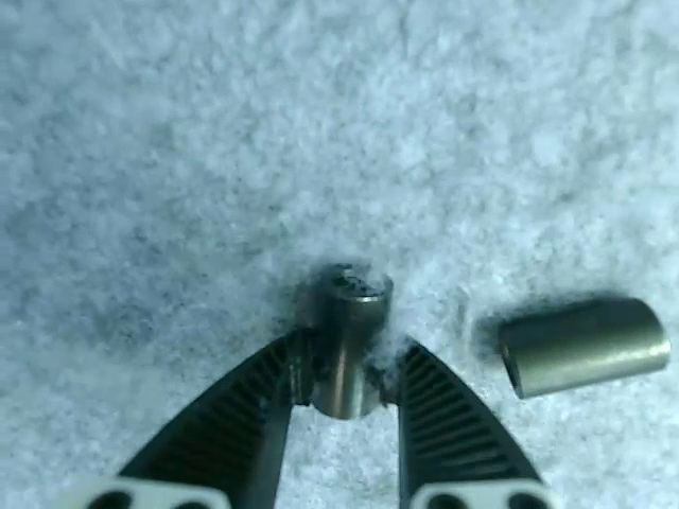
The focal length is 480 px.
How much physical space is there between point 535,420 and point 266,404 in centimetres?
8.1

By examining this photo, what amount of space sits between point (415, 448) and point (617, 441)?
0.086 metres

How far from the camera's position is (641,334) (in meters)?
0.110

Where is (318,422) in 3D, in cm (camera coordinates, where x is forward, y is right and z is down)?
(13.7, -0.9, 4.8)

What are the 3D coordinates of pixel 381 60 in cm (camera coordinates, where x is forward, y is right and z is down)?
(9.9, 0.6, -4.0)

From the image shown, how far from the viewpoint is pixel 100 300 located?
121mm

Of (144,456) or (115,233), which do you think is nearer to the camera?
(144,456)

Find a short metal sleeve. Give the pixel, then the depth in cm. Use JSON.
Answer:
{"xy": [346, 313], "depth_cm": 10.6}

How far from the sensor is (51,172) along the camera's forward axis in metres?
0.108

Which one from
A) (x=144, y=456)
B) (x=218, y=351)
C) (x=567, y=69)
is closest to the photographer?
(x=144, y=456)

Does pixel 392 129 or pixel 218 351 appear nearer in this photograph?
pixel 392 129

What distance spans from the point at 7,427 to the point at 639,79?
186 mm

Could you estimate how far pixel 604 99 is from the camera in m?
0.102

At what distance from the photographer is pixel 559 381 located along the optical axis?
0.372 feet

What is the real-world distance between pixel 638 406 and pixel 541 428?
2.7 centimetres

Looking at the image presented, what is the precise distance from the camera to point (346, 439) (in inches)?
5.51

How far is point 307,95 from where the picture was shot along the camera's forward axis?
3.99 inches

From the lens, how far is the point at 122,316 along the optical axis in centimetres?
12.3
